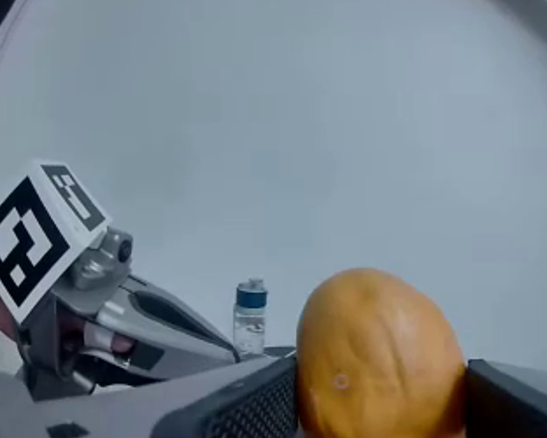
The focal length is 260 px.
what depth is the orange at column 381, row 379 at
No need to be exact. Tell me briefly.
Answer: Close to 66 millimetres.
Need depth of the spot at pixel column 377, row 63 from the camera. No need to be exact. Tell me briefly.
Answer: 987 millimetres from the camera.
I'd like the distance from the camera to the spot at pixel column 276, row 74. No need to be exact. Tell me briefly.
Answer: Its depth is about 997 millimetres.
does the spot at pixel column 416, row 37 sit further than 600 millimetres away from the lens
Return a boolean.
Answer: true
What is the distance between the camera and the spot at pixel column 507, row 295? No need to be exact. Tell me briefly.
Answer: About 927 millimetres.
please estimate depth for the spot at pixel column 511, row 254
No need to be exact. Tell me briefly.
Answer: Looks like 934 millimetres.
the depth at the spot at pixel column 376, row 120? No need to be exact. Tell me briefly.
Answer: I'd say 976 millimetres.
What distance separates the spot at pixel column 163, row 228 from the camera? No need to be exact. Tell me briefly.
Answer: Its depth is about 980 millimetres.
